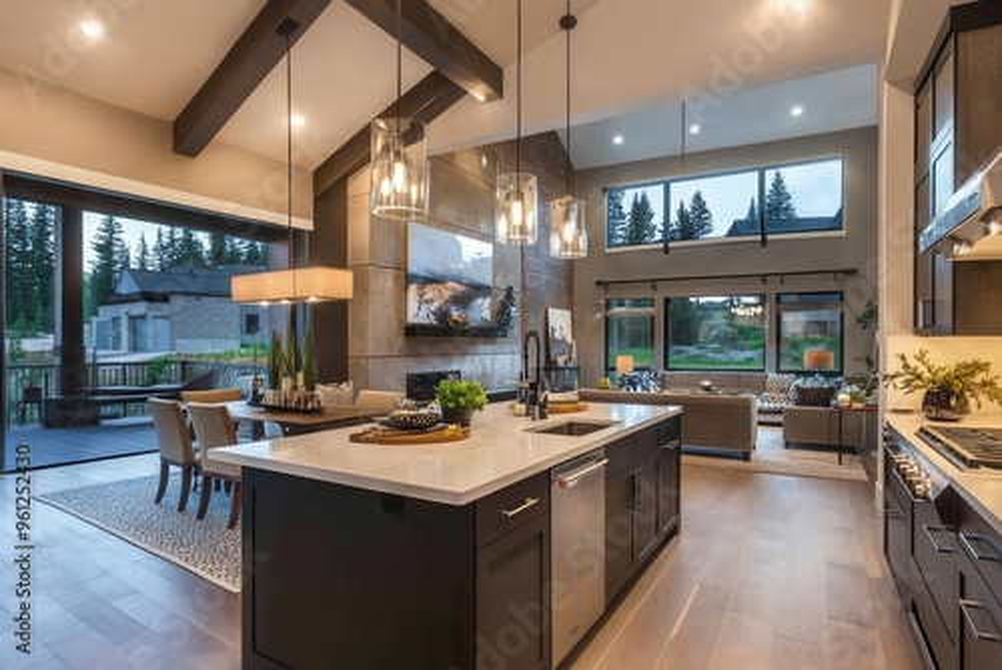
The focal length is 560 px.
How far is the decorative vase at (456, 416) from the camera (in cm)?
268.6
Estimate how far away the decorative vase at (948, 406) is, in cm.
286.5
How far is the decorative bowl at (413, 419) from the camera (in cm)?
244.9
